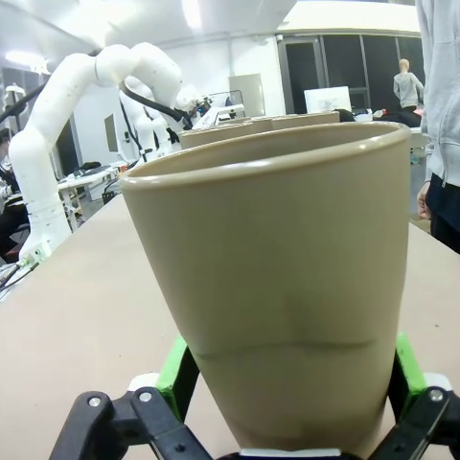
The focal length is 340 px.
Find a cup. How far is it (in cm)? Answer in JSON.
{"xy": [273, 232], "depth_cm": 6.1}
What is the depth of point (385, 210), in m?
0.07
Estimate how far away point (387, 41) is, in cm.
514.9
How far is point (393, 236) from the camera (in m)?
0.07
